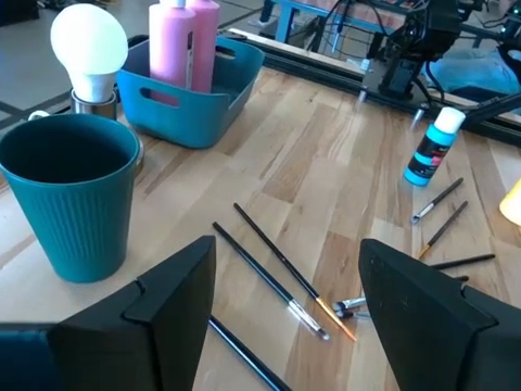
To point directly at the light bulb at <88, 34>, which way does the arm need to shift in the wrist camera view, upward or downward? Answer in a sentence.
The gripper should go up.
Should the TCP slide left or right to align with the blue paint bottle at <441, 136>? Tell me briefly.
My answer: right.
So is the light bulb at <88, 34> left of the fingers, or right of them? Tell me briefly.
My answer: left.
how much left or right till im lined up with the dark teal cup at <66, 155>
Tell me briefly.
Approximately 5.9 inches left.
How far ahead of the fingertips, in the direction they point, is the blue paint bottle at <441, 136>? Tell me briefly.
12.6 inches ahead.
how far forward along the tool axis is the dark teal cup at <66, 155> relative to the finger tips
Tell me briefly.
Approx. 6.0 inches.
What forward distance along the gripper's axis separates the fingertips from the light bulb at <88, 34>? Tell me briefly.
8.0 inches in the pointing direction.
